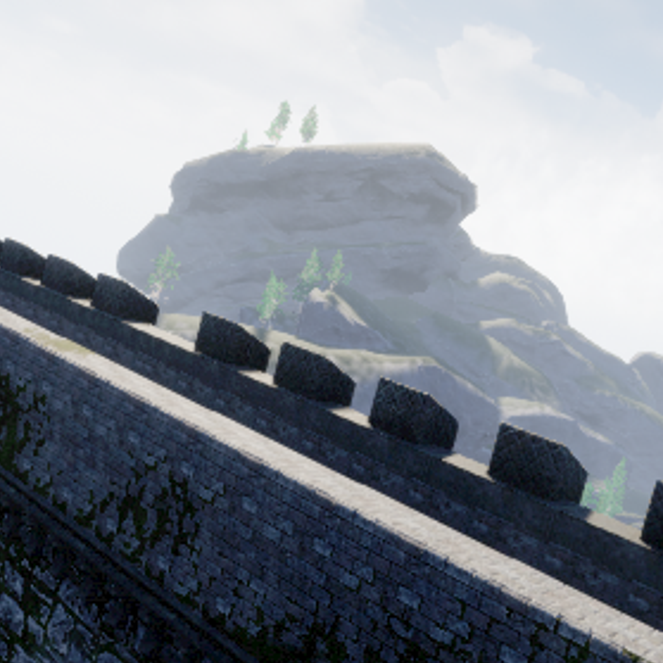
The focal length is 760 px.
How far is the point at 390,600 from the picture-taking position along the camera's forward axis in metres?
8.99

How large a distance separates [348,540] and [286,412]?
7.13m

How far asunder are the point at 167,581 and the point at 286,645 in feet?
8.71

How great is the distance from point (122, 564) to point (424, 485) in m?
5.09

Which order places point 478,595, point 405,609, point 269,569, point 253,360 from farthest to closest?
point 253,360 → point 269,569 → point 405,609 → point 478,595

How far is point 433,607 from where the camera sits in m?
8.55

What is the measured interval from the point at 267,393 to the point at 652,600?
928 centimetres

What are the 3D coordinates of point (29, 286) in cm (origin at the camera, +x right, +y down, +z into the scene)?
(-870, -128, 2513)

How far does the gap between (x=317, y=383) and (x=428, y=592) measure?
821 centimetres

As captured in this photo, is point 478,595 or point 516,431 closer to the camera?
point 478,595

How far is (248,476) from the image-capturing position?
11.1 meters

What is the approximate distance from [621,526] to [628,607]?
52.9 inches

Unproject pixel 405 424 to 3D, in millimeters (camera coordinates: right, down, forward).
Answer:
(1505, 1817, 14620)

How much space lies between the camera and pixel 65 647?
14.6 metres

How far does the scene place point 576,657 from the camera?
7.24 metres

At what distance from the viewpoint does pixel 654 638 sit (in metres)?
7.34

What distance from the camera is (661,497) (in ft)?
35.6

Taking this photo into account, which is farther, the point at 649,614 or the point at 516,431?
the point at 516,431

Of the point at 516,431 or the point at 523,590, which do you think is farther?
the point at 516,431

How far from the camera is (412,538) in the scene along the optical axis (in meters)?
8.94

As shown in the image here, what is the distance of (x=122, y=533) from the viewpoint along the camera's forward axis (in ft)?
42.6

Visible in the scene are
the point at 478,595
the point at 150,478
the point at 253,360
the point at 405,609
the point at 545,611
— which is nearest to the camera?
the point at 545,611

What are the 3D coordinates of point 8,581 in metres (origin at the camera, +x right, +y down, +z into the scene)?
(-6.11, 4.95, 16.34)
